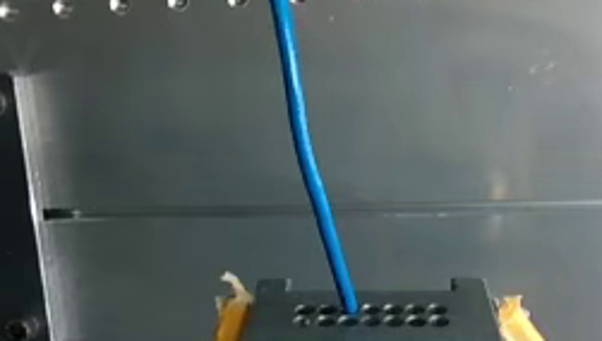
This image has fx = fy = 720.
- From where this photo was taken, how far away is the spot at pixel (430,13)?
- 8.9 inches.
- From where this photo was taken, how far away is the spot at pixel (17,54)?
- 10.1 inches.
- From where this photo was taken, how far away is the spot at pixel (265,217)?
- 9.7 inches.
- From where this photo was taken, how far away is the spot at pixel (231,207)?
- 9.8 inches.
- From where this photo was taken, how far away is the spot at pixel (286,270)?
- 9.7 inches.
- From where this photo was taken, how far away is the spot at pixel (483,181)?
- 9.0 inches.
